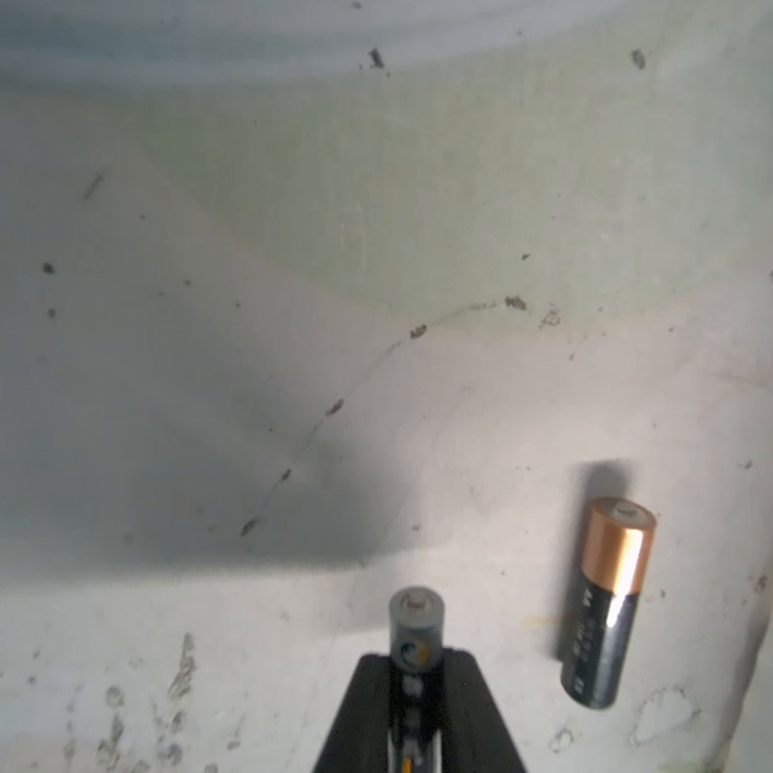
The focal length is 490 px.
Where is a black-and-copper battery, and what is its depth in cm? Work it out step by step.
Location: (618, 520)
Edge pixels: (591, 707), (625, 499)
Size in the image = sqrt((625 - 591)^2 + (707 - 499)^2) = 211 px
True size ≈ 5.0 cm
Distance from the camera = focal length * true size / size in the image = 490 * 5.0 / 211 = 11.6 cm
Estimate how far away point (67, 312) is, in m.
0.09
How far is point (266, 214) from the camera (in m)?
0.09
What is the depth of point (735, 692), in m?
0.15
